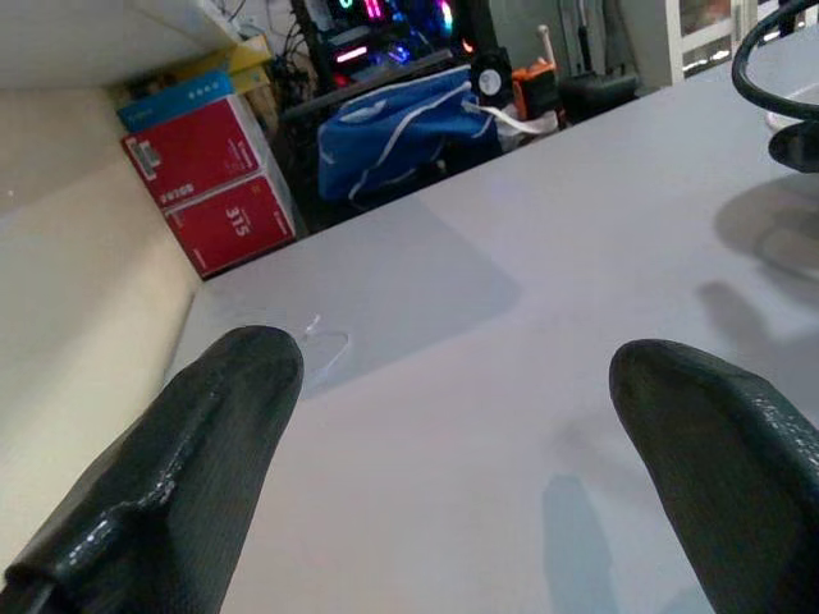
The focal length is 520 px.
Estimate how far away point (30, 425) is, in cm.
31.5
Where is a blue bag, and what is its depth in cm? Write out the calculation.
Position in the image: (390, 131)
Endpoints: (318, 165), (476, 97)
Size in pixels = sqrt((476 - 318)**2 + (165 - 97)**2) = 172 px
Actual size ~ 27.3 cm
Distance from the camera = focal length * actual size / size in pixels = 520 * 27.3 / 172 = 82.5 cm
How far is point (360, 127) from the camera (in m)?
0.795
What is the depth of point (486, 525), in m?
0.241
